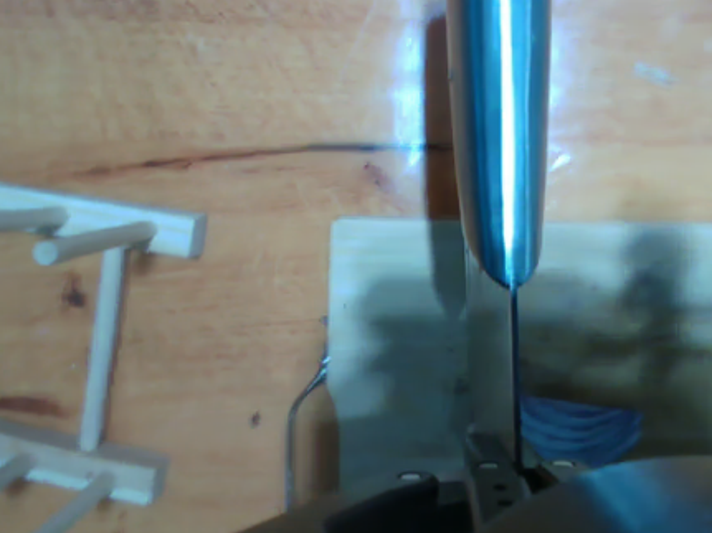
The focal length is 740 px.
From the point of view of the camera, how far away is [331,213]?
36.2 centimetres

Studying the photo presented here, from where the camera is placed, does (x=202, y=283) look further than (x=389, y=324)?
Yes

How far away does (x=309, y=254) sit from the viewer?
0.36 m

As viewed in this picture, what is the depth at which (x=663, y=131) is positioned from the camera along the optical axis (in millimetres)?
341

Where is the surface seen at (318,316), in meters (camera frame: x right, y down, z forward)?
(-0.019, 0.024, 0.367)

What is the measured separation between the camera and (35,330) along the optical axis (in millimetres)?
383

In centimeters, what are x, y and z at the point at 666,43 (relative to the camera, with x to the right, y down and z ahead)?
(14.0, -10.0, 33.7)

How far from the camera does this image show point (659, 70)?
338 millimetres

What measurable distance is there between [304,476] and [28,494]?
0.14 m

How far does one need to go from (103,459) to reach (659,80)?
31.7cm

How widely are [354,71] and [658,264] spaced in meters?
0.17

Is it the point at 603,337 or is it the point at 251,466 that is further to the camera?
the point at 251,466

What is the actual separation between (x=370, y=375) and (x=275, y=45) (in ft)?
0.53

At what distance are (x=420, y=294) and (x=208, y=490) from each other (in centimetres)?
15.0

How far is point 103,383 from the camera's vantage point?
369 millimetres

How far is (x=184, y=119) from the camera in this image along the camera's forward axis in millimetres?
364

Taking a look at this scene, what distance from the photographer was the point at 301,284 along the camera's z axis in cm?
36.7

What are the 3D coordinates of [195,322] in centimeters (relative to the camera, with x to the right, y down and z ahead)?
(-8.0, 2.8, 37.4)

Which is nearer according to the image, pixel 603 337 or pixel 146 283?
pixel 603 337

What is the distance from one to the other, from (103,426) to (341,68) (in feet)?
0.70

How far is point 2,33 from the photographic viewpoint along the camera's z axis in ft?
1.21
